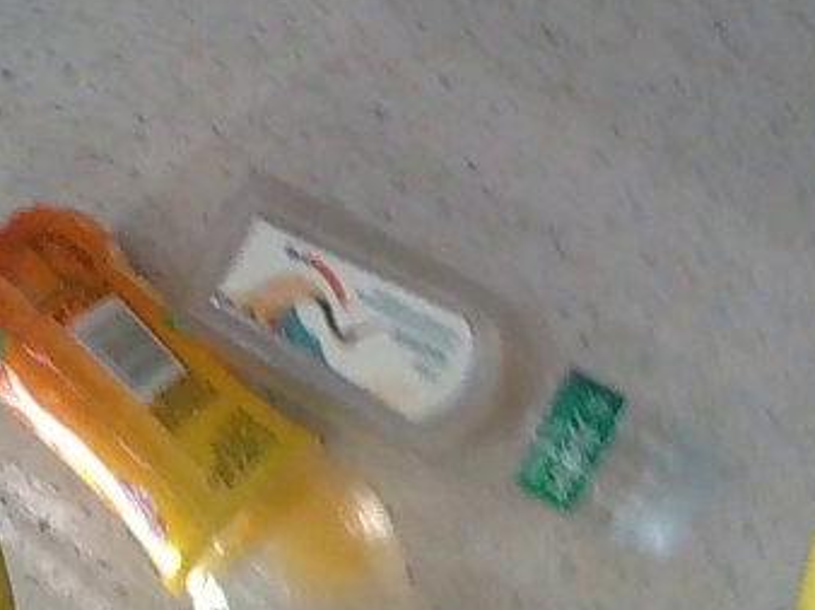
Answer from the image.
In the real world, how wide is the white label at (401, 345)? Answer in millimeters. A rough figure will do.
30 mm
Check the length of the white label at (401, 345). Answer in millimeters. A rough figure will do.
78 mm
What's the distance from my viewpoint to the white label at (401, 345)? Answer in millimeters. A rough figure will do.
268 mm
